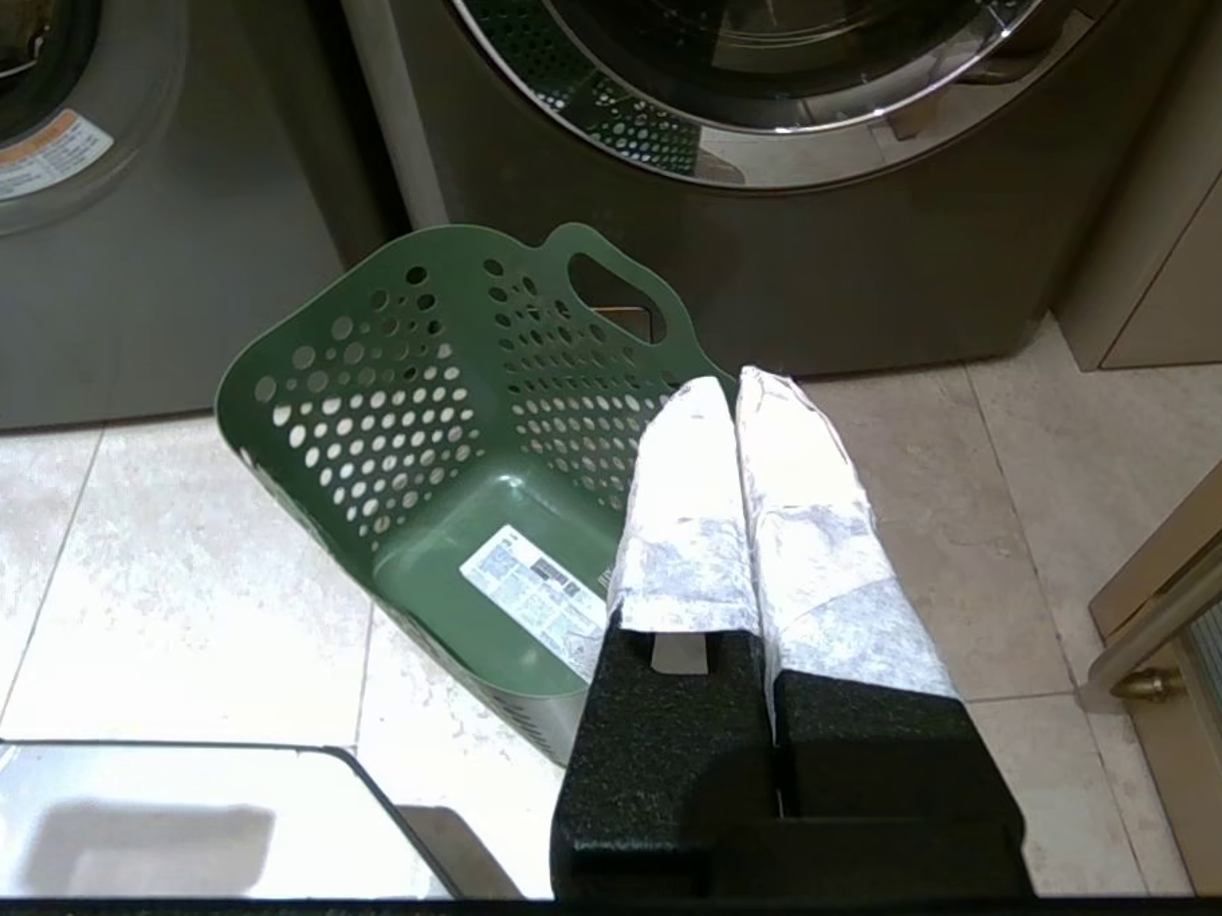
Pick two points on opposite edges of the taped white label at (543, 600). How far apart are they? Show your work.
Real span ~ 6.6 cm
Edge pixels: (522, 626), (567, 573)
Span in the image = sqrt((567 - 522)**2 + (626 - 573)**2) = 70 px
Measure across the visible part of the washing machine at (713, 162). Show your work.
Real span ~ 63.4 cm
Edge pixels: (395, 162), (1120, 162)
Span in the image = 1120 - 395 = 725 px
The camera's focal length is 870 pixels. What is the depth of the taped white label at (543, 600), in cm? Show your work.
Depth = focal length * real span / span in the image = 870 * 6.6 / 70 = 82.0 cm
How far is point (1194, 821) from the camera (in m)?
0.669
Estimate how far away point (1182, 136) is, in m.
0.755
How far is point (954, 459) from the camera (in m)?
0.919
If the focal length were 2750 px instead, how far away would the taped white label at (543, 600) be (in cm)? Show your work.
Depth = focal length * real span / span in the image = 2750 * 6.6 / 70 = 259.3 cm
